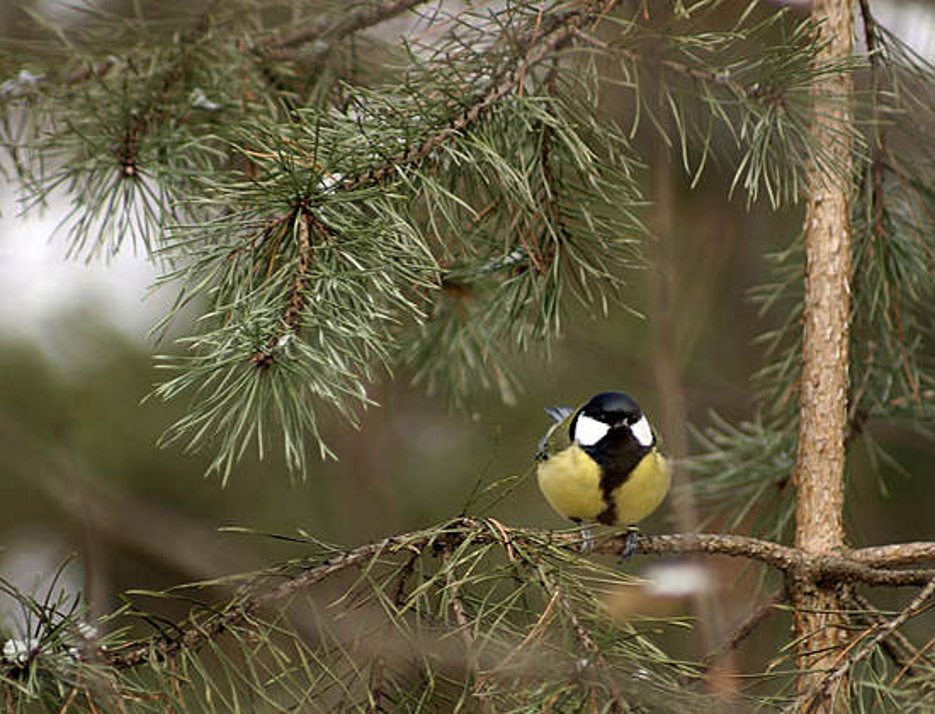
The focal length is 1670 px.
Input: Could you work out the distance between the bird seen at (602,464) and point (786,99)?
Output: about 217 mm
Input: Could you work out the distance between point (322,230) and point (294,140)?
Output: about 43 mm
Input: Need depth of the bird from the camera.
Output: about 785 mm
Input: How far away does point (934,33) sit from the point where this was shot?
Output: about 724 mm
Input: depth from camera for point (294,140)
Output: about 623 mm
